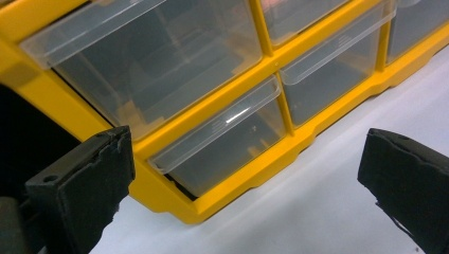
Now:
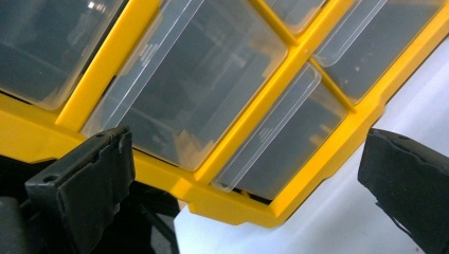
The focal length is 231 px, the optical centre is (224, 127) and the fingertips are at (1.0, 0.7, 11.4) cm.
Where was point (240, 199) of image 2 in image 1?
[171, 186]
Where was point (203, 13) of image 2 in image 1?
out of view
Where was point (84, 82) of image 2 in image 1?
out of view
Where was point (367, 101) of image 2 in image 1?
[304, 129]
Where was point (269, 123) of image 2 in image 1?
[224, 117]
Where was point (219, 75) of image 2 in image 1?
[187, 59]
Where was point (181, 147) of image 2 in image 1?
[125, 116]
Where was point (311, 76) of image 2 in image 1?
[273, 88]
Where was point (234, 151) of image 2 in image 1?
[183, 134]
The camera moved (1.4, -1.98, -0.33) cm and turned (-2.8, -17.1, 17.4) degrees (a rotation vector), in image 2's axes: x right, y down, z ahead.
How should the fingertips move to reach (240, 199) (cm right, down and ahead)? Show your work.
Match in image 1: (171, 186)
Lens distortion: small
With the camera's turn undone = (171, 186) rotated by (2.8, 17.1, -17.4) degrees = (258, 176)
Shift in y = 176 - 199 = -23 px
Pixels from centre = 176 - 127 = 49 px
Depth = (focal length * move down - pixels from centre * move ahead) / shift = (231 * (-1.98) - 49 * (-0.33)) / (-23) = (-457.38 - (-16.17)) / (-23) = -441.21 / (-23) = 19.2 cm
Right of the camera = (x - centre x) * depth / focal length = (240 - 224) * 19.2 / 231 = 1.3 cm
Down from the camera = (y - centre y) * depth / focal length = (199 - 127) * 19.2 / 231 = 6.0 cm
From the fingertips = (right, down, depth) - fingertips = (1.3, 6.0, 19.2) - (1.0, 0.7, 11.4) = (0.3, 5.3, 7.8) cm
If I closed now, would that point be between the fingertips? no
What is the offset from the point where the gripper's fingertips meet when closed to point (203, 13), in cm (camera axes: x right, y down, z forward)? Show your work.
Match in image 1: out of view, so can't triangulate
Depth by eye: about 12.6 cm
Right of the camera = (x - centre x) * depth / focal length = (203 - 224) * 12.6 / 231 = -1.1 cm
Down from the camera = (y - centre y) * depth / focal length = (13 - 127) * 12.6 / 231 = -6.2 cm
From the fingertips = (right, down, depth) - fingertips = (-1.1, -6.2, 12.6) - (1.0, 0.7, 11.4) = (-2.1, -6.9, 1.2) cm
If I closed now, would that point be between the fingertips? no
